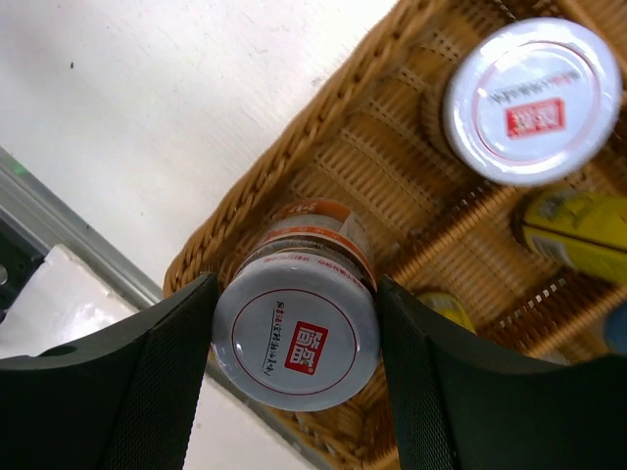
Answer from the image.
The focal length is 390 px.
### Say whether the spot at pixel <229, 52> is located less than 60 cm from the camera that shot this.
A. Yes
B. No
A. Yes

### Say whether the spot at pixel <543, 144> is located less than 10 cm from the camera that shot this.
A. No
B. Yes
A. No

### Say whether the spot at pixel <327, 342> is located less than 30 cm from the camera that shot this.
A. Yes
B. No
A. Yes

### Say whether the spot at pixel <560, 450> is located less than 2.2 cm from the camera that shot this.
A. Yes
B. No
B. No

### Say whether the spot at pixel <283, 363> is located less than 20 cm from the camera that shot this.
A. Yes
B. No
A. Yes

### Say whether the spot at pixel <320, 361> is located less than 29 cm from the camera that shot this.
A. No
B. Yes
B. Yes

